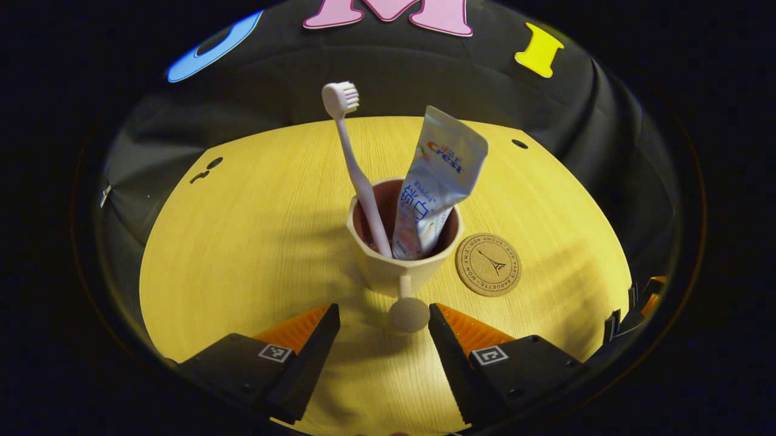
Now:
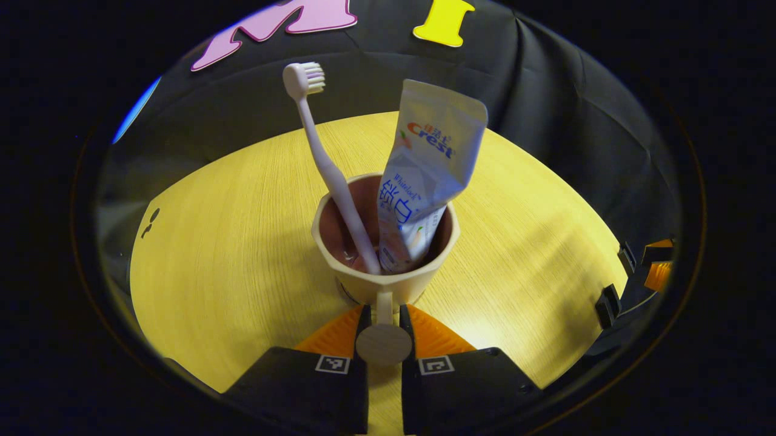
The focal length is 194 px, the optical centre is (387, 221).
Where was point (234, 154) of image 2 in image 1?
[327, 124]
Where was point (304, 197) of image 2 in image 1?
hidden
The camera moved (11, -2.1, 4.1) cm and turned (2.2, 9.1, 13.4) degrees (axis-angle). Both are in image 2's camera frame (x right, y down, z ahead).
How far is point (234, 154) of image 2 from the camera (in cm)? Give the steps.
Same point in image 1: (327, 124)
Lens distortion: too large to triangulate
Estimated depth ≈ 34.5 cm
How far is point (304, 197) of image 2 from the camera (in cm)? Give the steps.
Same point in image 1: hidden, so can't triangulate
Estimated depth ≈ 24.4 cm
